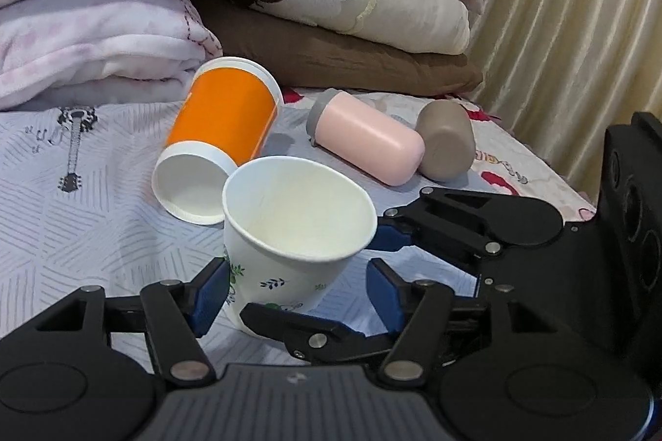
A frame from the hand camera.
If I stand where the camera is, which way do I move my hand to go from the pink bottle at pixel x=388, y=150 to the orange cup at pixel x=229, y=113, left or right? left
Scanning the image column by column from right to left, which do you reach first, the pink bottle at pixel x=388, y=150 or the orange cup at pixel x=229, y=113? the pink bottle
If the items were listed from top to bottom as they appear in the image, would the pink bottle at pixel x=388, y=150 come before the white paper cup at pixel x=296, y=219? yes
